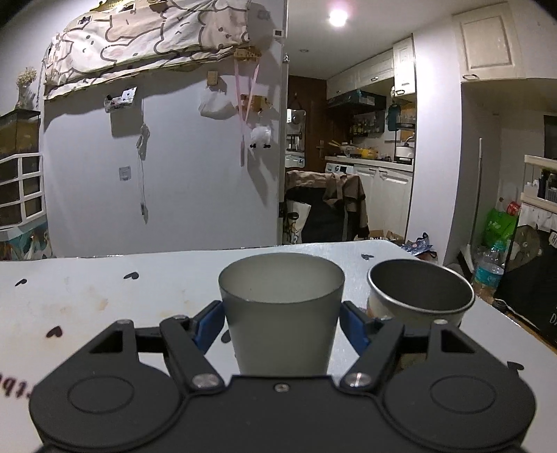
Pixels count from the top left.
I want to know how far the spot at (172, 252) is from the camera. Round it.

46 cm

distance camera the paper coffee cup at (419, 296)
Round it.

20 cm

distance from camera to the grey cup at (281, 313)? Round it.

11 cm

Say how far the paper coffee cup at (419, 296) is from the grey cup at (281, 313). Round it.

15 cm

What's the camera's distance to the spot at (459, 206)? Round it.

130 cm

